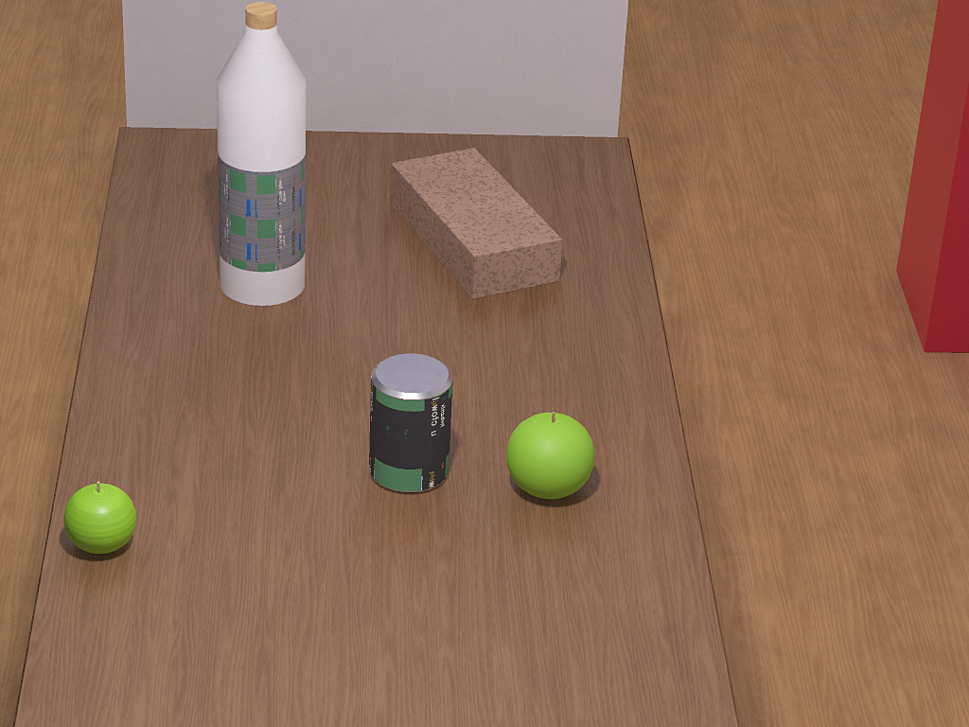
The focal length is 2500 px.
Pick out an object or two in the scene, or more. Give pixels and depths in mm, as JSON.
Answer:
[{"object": "box", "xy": [475, 222], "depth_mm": 2616}, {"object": "bottle", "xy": [261, 166], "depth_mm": 2470}]

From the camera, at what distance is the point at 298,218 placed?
2.528 m

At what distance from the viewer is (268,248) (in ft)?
8.274

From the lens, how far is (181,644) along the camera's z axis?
82.64 inches

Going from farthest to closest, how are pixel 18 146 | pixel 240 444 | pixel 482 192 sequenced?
pixel 18 146
pixel 482 192
pixel 240 444

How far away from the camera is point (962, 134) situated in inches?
141.24

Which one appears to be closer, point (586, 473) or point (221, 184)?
point (586, 473)

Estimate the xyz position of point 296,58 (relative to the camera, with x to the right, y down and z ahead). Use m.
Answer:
(-0.229, -0.372, 3.046)

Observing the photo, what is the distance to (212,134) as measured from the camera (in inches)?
112.78

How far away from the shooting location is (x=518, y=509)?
228.0 cm

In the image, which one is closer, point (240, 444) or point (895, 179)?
point (240, 444)

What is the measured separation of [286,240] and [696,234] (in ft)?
5.365

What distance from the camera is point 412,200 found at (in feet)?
8.807

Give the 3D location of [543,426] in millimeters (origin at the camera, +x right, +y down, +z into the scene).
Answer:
(54, 57, 2265)

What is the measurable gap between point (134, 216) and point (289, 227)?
255mm

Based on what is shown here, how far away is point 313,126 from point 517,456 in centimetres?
94.6

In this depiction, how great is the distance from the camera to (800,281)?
395.3 centimetres

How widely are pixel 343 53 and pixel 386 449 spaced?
2.960 ft
